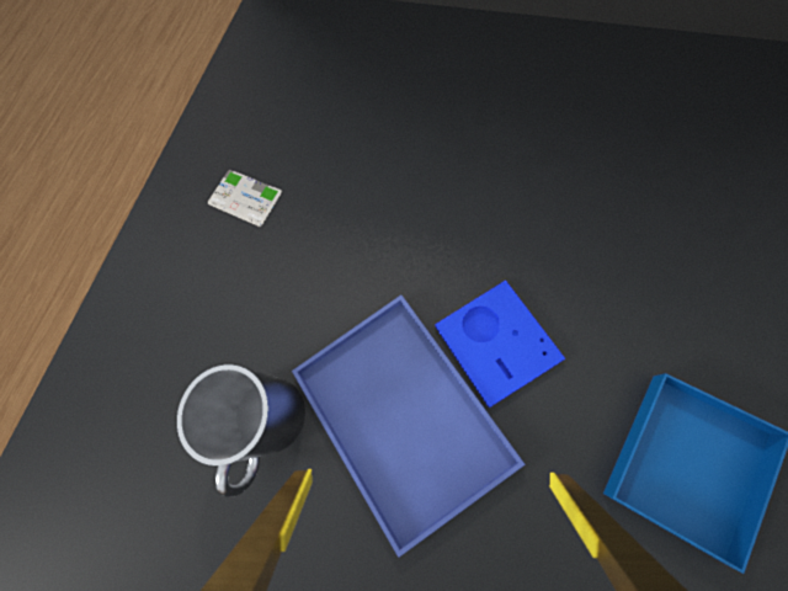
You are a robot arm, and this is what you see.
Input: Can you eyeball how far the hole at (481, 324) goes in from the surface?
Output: 0.008 meters
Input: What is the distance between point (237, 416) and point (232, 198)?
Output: 0.270 meters
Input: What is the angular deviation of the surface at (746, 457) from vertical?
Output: 90°
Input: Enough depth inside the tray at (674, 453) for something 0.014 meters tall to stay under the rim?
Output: Yes
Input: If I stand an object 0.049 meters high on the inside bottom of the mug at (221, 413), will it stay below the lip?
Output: Yes
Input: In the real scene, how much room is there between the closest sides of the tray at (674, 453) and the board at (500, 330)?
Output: 0.078 meters
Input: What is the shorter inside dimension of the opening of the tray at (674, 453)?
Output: 0.099 meters
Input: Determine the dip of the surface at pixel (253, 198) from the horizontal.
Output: 0°
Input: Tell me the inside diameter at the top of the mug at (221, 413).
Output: 0.073 meters
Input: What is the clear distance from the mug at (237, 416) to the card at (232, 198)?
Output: 0.187 meters
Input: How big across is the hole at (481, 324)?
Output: 0.039 meters
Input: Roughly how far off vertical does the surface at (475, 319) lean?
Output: 90°
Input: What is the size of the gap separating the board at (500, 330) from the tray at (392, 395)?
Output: 0.005 meters
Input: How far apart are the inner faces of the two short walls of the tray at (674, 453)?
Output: 0.116 meters
